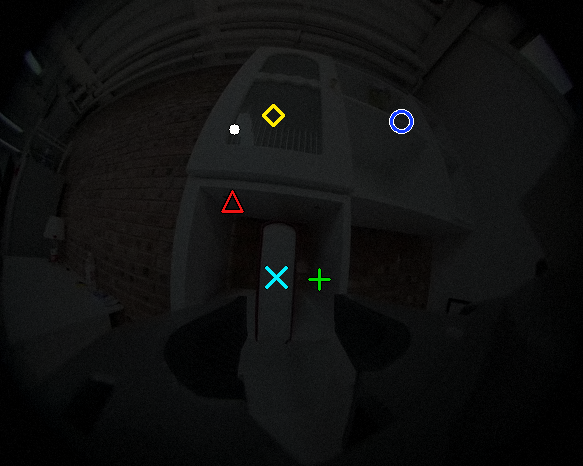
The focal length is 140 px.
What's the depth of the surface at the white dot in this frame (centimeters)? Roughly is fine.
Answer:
22
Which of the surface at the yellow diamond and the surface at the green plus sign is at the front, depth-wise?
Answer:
surface at the yellow diamond
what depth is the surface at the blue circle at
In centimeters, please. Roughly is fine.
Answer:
32
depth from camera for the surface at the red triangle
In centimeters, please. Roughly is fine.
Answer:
28
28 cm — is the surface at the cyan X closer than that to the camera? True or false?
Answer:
True.
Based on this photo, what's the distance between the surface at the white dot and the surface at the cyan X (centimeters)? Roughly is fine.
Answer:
28
